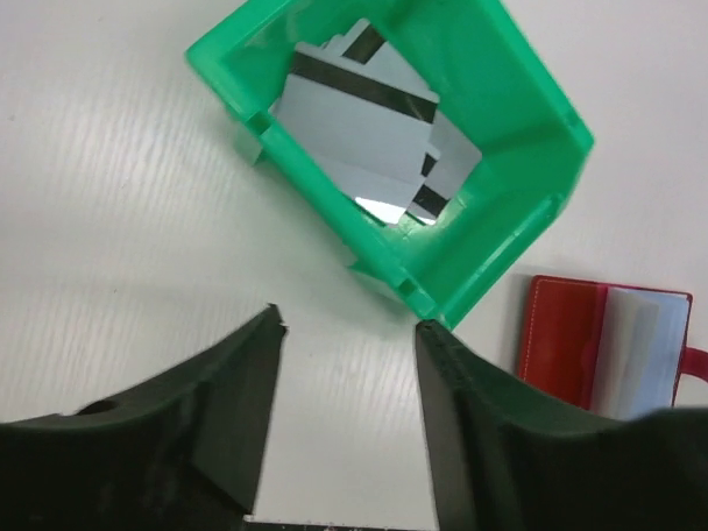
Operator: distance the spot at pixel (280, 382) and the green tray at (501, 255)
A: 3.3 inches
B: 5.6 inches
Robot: B: 5.6 inches
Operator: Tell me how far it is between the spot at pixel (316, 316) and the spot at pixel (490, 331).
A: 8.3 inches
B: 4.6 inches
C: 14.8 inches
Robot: B: 4.6 inches
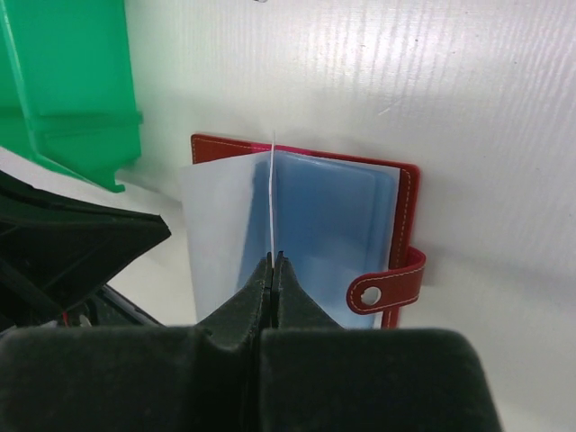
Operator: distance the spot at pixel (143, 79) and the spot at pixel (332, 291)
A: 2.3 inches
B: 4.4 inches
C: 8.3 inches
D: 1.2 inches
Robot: C: 8.3 inches
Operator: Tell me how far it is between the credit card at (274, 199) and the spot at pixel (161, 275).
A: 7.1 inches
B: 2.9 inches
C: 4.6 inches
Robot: A: 7.1 inches
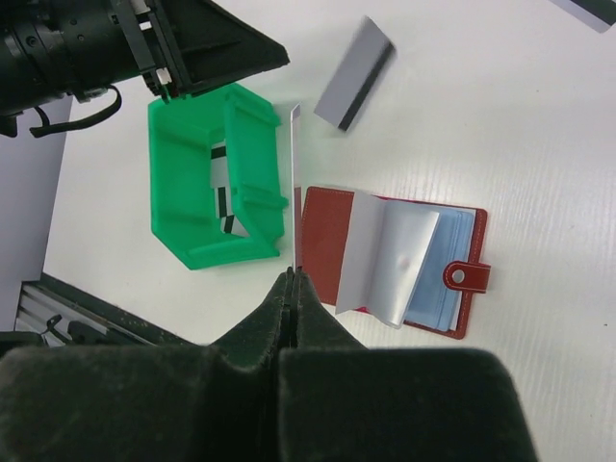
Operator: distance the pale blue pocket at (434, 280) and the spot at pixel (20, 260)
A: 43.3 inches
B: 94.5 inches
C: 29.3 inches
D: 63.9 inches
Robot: C: 29.3 inches
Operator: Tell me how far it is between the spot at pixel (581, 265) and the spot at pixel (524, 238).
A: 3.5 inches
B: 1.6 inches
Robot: B: 1.6 inches
